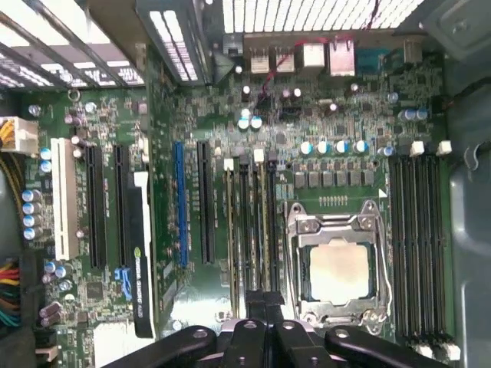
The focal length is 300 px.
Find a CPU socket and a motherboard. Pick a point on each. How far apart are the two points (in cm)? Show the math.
CPU socket: at (338, 272), depth ≈ 22.3 cm
Motherboard: at (203, 195), depth ≈ 22.5 cm
Difference across the image ≈ 11.5 cm
Depth difference = 22.5 − 22.3 = 0.2 cm
Distance = √(difference across the image² + depth difference²) = √(11.5² + 0.2²) = 11.5 cm
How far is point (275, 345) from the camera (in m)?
0.117
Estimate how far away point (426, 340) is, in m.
0.222
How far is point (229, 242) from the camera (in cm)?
22.6
